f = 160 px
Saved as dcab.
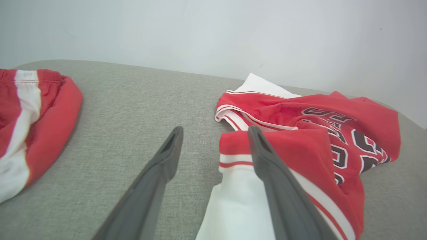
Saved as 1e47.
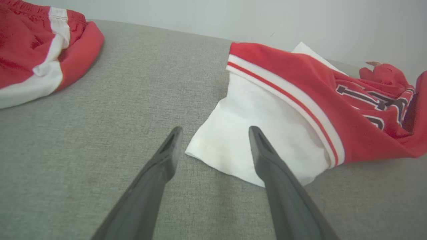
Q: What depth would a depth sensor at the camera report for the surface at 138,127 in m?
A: about 0.16 m
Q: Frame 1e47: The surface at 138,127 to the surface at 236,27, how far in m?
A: about 0.53 m
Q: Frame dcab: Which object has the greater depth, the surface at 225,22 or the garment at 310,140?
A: the surface at 225,22
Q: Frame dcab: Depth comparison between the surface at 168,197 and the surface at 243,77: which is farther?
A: the surface at 243,77
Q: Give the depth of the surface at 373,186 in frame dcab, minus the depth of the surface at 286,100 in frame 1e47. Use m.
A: 0.05 m
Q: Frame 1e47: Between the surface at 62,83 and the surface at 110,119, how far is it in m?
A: about 0.07 m
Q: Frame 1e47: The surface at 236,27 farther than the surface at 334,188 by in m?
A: about 0.38 m
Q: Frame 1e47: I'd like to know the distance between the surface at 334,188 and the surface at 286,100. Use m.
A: about 0.10 m
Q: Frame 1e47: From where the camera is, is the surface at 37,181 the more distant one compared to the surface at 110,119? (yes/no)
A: no
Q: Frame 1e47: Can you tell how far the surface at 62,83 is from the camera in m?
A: about 0.16 m
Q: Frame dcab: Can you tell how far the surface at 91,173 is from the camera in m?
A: about 0.15 m
